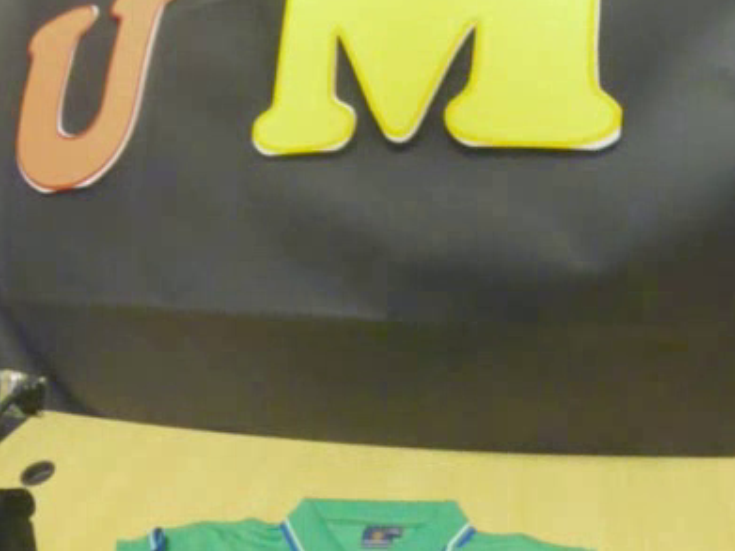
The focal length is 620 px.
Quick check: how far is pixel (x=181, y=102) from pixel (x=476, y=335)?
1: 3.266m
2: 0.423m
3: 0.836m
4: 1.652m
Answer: 2
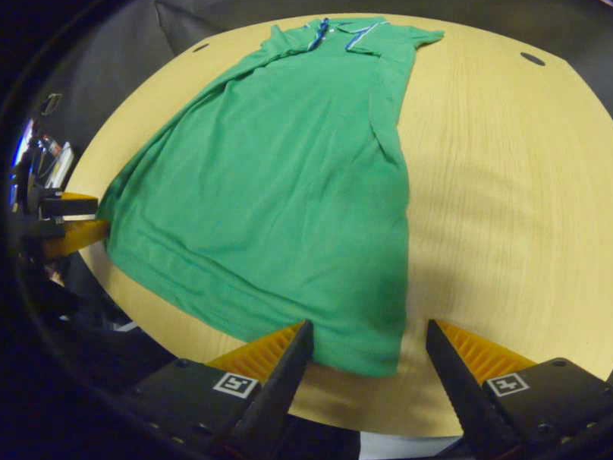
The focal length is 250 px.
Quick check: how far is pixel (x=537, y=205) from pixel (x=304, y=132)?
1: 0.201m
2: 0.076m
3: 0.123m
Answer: 1
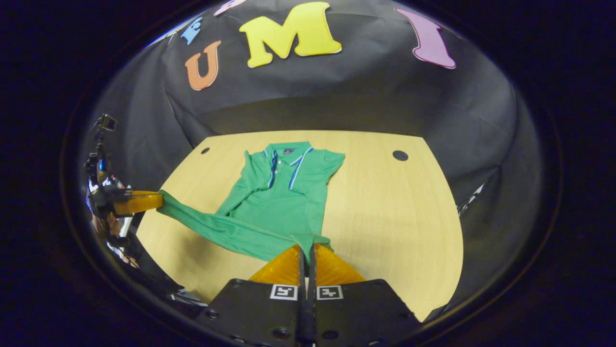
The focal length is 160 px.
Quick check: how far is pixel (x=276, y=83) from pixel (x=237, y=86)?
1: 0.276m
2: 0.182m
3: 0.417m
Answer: 2
